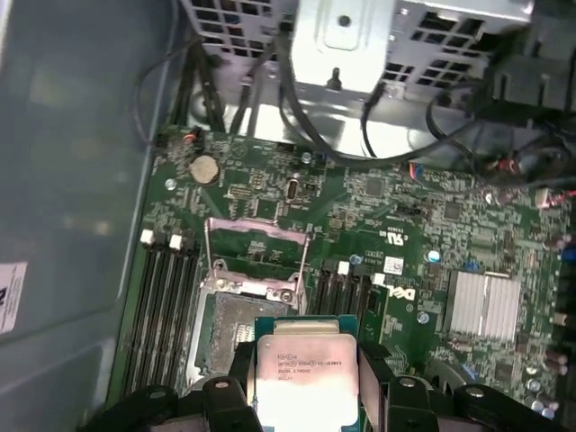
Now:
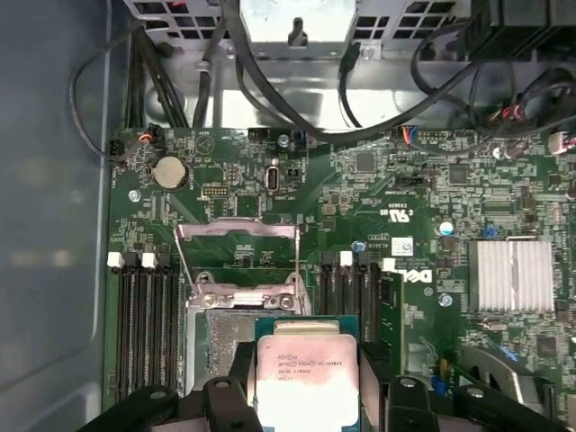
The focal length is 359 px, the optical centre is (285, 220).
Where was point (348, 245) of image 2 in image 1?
[347, 256]
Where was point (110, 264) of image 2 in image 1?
[142, 239]
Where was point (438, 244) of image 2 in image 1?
[425, 268]
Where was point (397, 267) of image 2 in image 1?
[386, 282]
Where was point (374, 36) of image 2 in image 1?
[400, 79]
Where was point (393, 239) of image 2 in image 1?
[387, 258]
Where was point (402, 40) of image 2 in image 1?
[424, 86]
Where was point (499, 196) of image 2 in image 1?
[484, 236]
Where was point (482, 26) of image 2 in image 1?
[487, 95]
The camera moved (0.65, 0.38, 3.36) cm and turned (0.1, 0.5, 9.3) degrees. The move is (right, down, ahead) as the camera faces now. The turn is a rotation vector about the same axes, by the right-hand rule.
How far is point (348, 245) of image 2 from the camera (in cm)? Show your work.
Match in image 1: (347, 256)
Lens distortion: small
Corrected for the turn = (347, 256) rotated by (-0.1, -0.5, -9.3) degrees = (349, 246)
Parallax in x = 349 - 348 = 1 px, too small to triangulate
Estimated depth ≈ 22.2 cm
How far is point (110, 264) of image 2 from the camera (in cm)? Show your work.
Match in image 1: (142, 239)
Lens distortion: small
Corrected for the turn = (142, 239) rotated by (-0.1, -0.5, -9.3) degrees = (143, 263)
Parallax in x = 143 - 110 = 33 px
Pixels from centre = 143 - 285 = -142 px
Depth = (focal length * move right - pixels from centre * move ahead) / parallax = (359 * 0.65 - (-142) * 3.36) / 33 = (233.35 - (-477.12)) / 33 = 710.47 / 33 = 21.5 cm
